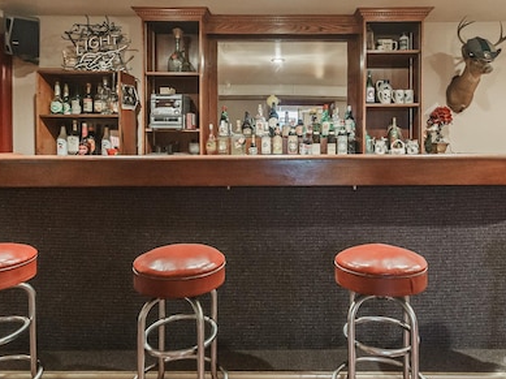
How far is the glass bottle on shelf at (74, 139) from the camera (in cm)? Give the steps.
Edge pixels: (73, 119), (72, 155)
Physical size ≈ 32.4 cm
Size in pixels = sqrt((73 - 72)^2 + (155 - 119)^2) = 36 px
Focal length ≈ 390 px
Distance = focal length * physical size / size in pixels = 390 * 32.4 / 36 = 351.0 cm
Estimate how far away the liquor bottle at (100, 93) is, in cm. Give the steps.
Edge pixels: (102, 78), (103, 113)
Physical size ≈ 32.3 cm
Size in pixels = sqrt((103 - 102)^2 + (113 - 78)^2) = 35 px
Distance = focal length * physical size / size in pixels = 390 * 32.3 / 35 = 359.9 cm
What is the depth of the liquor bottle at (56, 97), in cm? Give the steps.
Edge pixels: (55, 82), (57, 114)
Physical size ≈ 29.2 cm
Size in pixels = sqrt((57 - 55)^2 + (114 - 82)^2) = 32 px
Distance = focal length * physical size / size in pixels = 390 * 29.2 / 32 = 355.9 cm
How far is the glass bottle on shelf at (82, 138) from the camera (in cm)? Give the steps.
Edge pixels: (85, 122), (82, 155)
Physical size ≈ 30.6 cm
Size in pixels = sqrt((85 - 82)^2 + (155 - 122)^2) = 33 px
Distance = focal length * physical size / size in pixels = 390 * 30.6 / 33 = 361.6 cm
